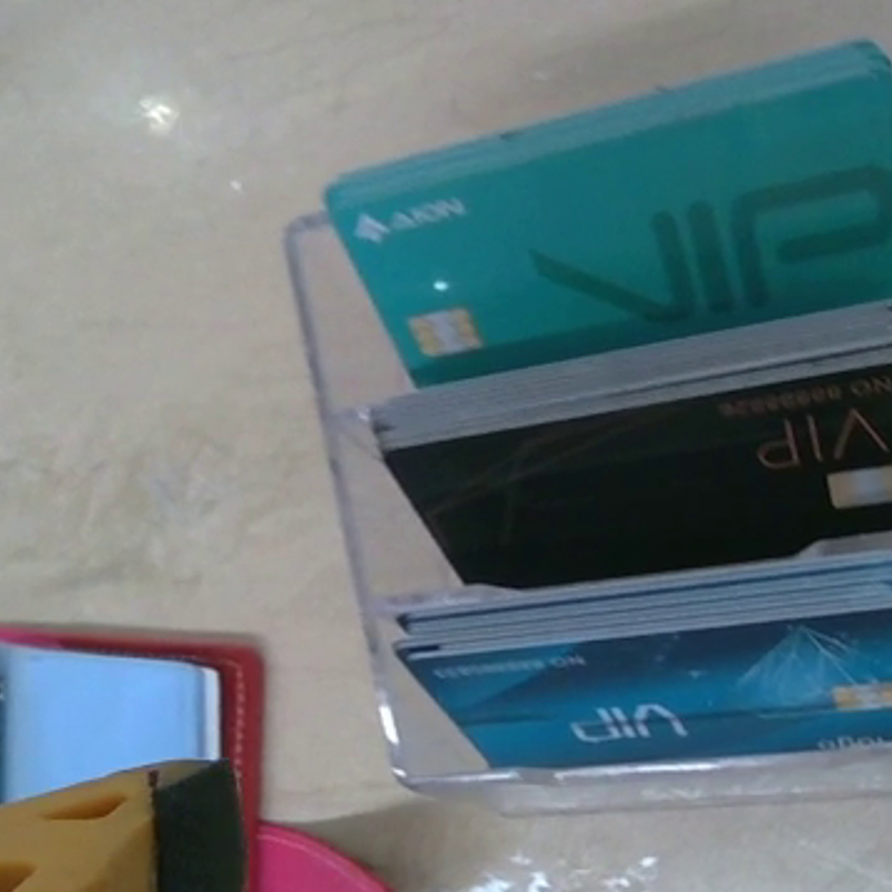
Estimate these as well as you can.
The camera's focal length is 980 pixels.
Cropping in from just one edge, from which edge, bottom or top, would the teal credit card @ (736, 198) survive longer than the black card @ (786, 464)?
Bottom

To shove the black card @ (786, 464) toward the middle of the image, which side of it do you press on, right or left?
Right

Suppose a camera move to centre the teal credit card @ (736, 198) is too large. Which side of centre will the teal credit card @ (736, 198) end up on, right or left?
Left

